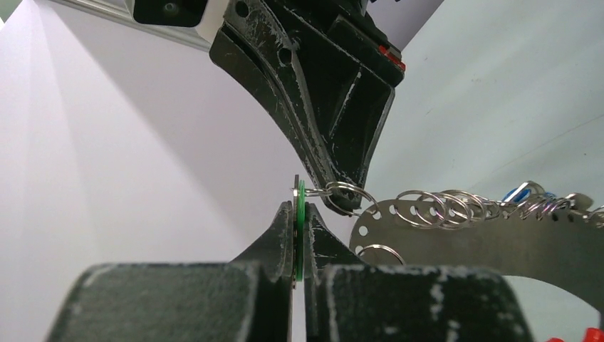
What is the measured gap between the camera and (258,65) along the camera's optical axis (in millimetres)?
166

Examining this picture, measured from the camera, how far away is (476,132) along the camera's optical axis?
0.490 m

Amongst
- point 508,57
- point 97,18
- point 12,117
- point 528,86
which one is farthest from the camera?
point 97,18

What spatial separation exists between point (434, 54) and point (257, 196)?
1.679ft

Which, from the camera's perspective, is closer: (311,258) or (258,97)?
(311,258)

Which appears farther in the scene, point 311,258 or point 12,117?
point 12,117

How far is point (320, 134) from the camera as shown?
14.7 centimetres

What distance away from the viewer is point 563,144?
1.182ft

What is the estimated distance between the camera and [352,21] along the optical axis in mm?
166

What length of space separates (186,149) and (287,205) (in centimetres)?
66.6

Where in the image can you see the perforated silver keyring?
(499, 239)

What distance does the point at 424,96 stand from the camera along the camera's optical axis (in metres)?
0.648

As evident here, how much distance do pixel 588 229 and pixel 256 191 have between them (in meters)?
0.654

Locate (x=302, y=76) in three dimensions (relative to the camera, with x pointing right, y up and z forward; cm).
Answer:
(-0.1, 4.7, 15.1)

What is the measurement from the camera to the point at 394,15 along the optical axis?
2.491ft

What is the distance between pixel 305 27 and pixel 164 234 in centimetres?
60.6

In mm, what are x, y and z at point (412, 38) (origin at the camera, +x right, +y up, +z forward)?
(266, 327, 752)

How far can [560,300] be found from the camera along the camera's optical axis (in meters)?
0.325

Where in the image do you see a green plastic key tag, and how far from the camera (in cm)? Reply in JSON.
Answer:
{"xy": [300, 194], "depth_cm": 12.8}
